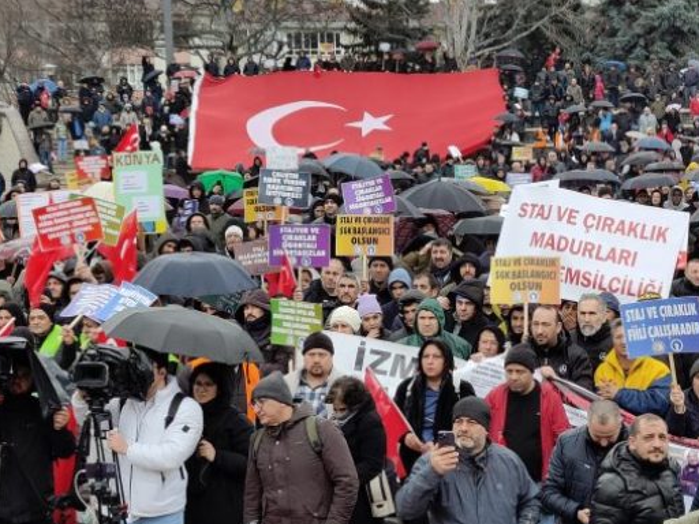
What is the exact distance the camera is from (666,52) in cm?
4876

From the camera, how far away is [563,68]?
43666mm

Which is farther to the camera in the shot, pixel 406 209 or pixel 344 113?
pixel 344 113

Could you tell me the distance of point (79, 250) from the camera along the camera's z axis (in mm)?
13250

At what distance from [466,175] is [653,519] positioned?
52.6ft

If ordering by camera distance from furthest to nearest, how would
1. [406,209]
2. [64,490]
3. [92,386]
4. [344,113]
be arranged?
[344,113] > [406,209] > [64,490] > [92,386]

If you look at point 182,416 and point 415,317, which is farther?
point 415,317

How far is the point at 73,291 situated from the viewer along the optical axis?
12.3 m

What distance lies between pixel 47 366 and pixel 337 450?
1.70 m

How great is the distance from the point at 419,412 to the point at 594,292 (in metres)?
2.70

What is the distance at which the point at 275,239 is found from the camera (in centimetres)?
1323

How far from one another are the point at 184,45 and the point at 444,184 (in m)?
33.0

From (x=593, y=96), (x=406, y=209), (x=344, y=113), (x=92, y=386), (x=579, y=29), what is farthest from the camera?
(x=579, y=29)

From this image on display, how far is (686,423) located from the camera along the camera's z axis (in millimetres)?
8412

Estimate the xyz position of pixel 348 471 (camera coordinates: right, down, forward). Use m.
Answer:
(0.00, 0.93, 7.49)

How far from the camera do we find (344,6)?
5145 cm

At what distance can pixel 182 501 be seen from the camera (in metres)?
7.93

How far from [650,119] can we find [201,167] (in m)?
8.97

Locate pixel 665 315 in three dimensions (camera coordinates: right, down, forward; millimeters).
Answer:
(1660, 283, 8771)

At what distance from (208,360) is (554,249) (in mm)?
3978

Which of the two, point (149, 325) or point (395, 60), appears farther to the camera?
point (395, 60)

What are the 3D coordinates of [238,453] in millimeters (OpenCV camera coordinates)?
(-535, 922, 8096)

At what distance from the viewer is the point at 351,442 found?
26.5 feet
